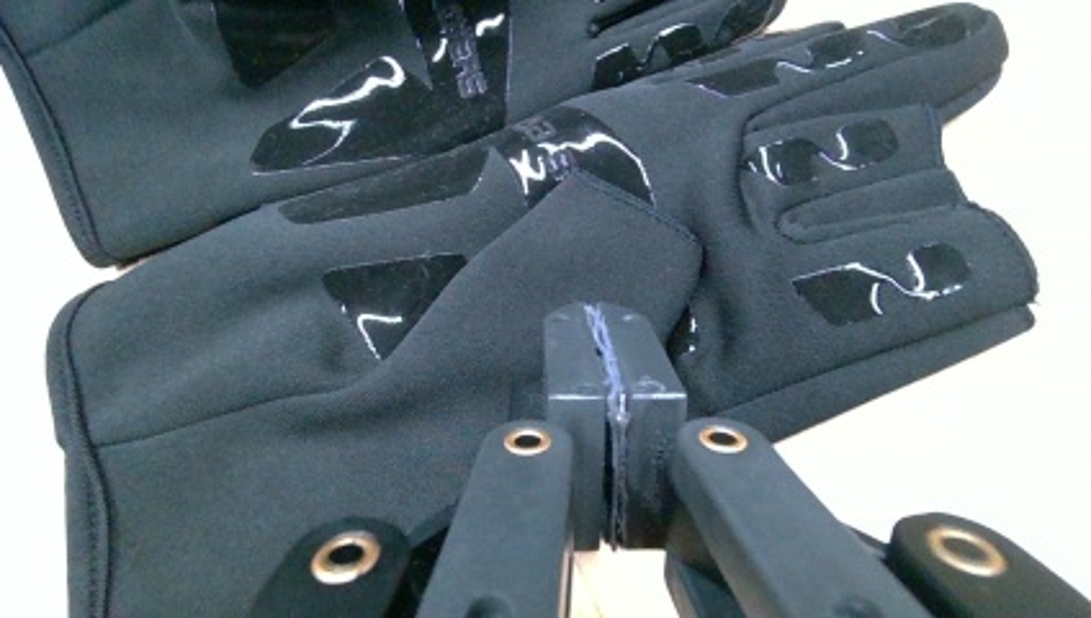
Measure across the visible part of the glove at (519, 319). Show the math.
Actual span ≈ 21.1 cm
Edge pixels: (69, 468), (951, 177)
Span in the image = √((951 - 69)² + (468 - 177)²) = 929 px
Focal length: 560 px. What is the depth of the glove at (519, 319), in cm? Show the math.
Depth = focal length × actual span / span in the image = 560 × 21.1 / 929 = 12.7 cm
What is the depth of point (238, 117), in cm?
16.9
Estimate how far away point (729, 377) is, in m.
0.122
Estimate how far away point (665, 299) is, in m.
0.130
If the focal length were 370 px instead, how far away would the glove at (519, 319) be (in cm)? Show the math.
Depth = focal length × actual span / span in the image = 370 × 21.1 / 929 = 8.4 cm
